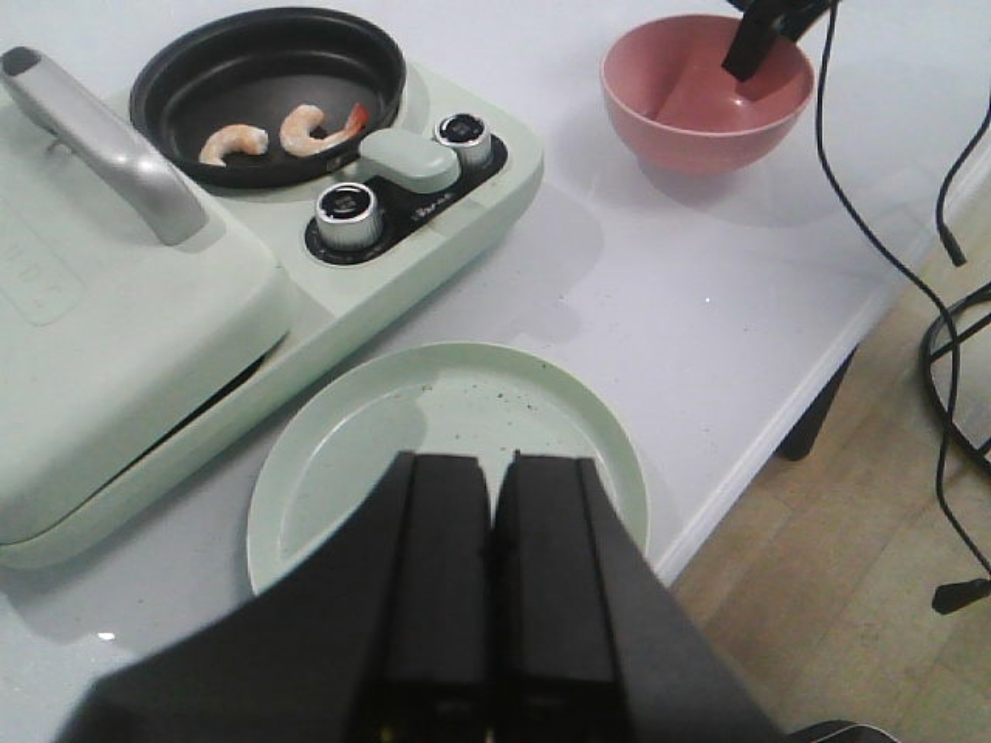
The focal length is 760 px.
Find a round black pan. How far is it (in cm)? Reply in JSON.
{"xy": [245, 68], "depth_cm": 51.3}
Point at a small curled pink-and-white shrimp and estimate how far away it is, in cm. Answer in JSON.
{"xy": [239, 138], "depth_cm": 45.2}
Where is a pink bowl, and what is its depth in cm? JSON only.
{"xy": [678, 109], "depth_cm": 54.4}
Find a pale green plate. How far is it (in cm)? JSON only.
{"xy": [480, 401], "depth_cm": 40.6}
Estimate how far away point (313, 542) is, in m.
0.359
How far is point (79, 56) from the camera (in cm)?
62.6
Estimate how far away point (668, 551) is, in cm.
35.9
